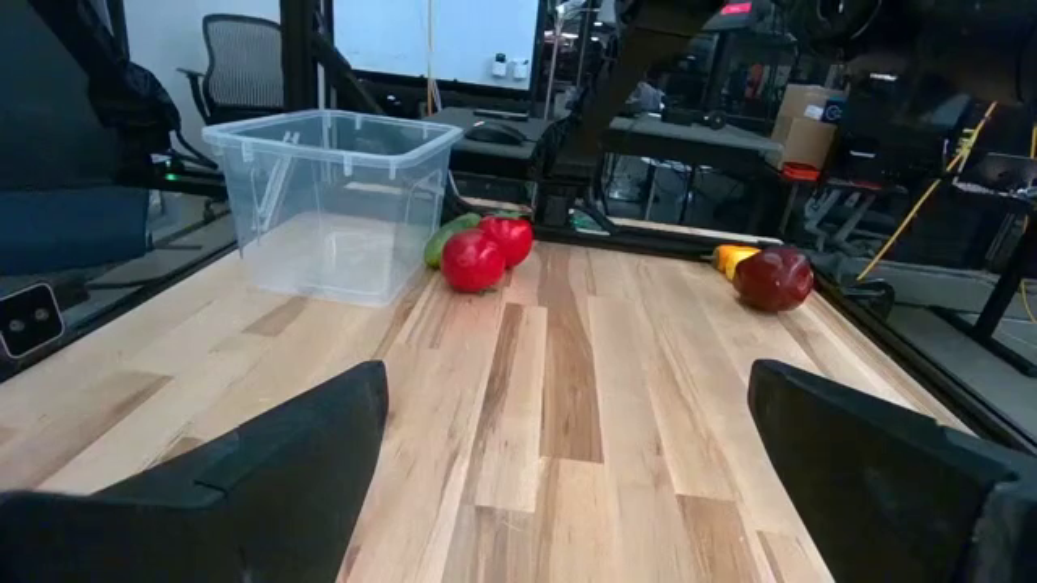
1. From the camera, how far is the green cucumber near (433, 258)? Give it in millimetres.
596 millimetres
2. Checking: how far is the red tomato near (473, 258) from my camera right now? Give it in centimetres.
53.8 centimetres
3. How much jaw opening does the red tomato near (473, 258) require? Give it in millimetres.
64 millimetres
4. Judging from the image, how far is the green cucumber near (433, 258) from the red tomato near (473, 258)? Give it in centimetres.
7.8 centimetres
